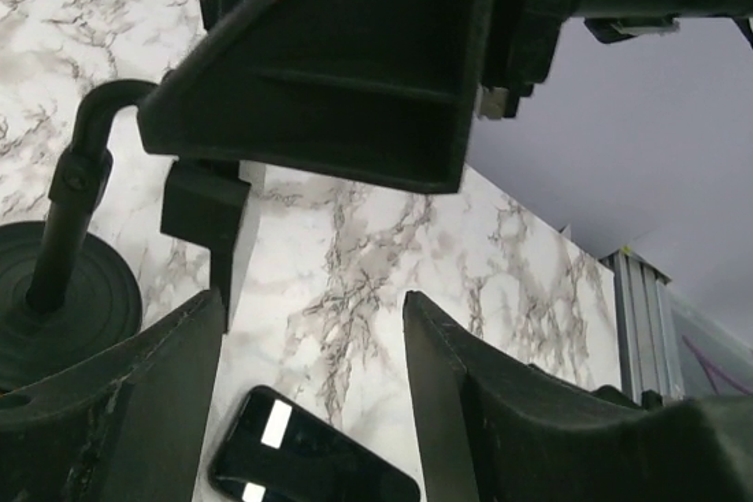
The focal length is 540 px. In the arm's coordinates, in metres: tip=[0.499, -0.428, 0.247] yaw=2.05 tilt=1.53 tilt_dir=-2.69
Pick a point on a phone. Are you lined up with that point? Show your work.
Phone: pixel (301, 476)
Where the gripper would land if lowered vertically: (138, 473)
Offset right in the picture ≈ 0.100 m
Offset up in the picture ≈ 0.008 m
Picture right, in the arm's axes = (cos(yaw), sin(yaw)) = (cos(2.05), sin(2.05)) = (-0.461, 0.887)
Picture up, in the arm's axes = (-sin(yaw), cos(yaw)) = (-0.887, -0.461)
Move = offset right × picture right + offset up × picture up = 0.100 × (-0.461, 0.887) + 0.008 × (-0.887, -0.461) = (-0.053, 0.085) m
New position = tip + move = (0.499, -0.428) + (-0.053, 0.085) = (0.446, -0.343) m
Length of the move = √((-0.053)² + 0.085²) = 0.100 m
Lined up (within 0.02 m)? 0.100 ≥ 0.02, so no
